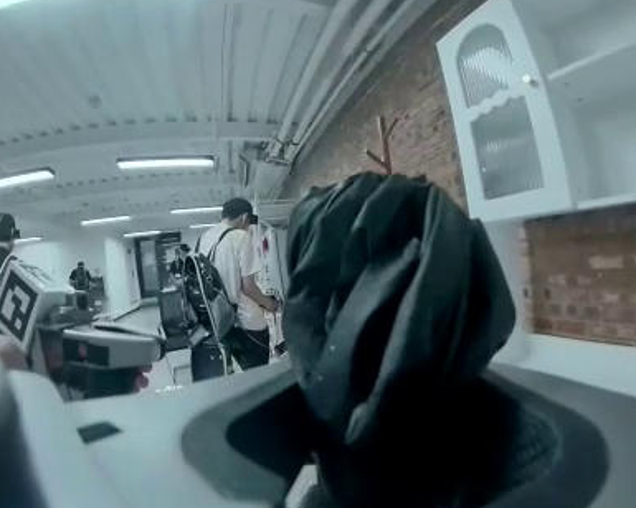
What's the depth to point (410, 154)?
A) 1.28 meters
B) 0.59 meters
A
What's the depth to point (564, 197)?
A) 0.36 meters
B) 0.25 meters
A
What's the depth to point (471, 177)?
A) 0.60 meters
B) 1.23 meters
A
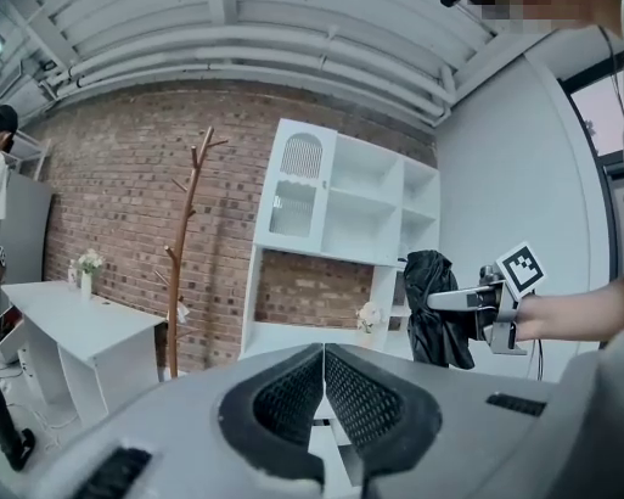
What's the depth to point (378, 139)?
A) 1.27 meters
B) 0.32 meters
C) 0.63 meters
A
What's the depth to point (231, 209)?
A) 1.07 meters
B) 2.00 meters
A
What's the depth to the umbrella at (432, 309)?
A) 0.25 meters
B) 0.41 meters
A
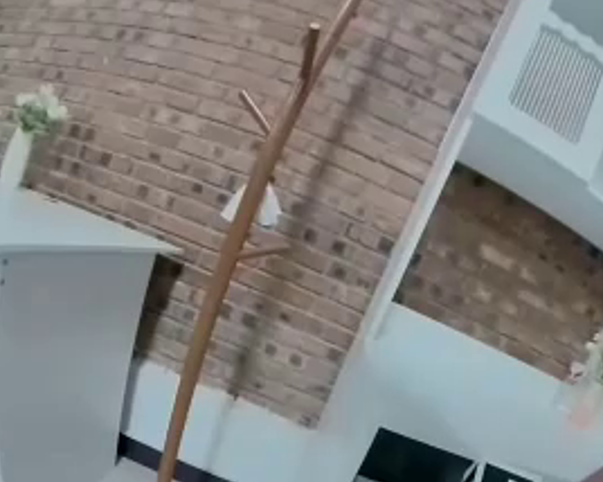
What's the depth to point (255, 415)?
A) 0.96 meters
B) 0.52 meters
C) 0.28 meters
A
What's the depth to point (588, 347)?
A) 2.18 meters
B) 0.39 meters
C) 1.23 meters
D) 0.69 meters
D
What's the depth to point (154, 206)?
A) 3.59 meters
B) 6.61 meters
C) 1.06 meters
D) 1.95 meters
C
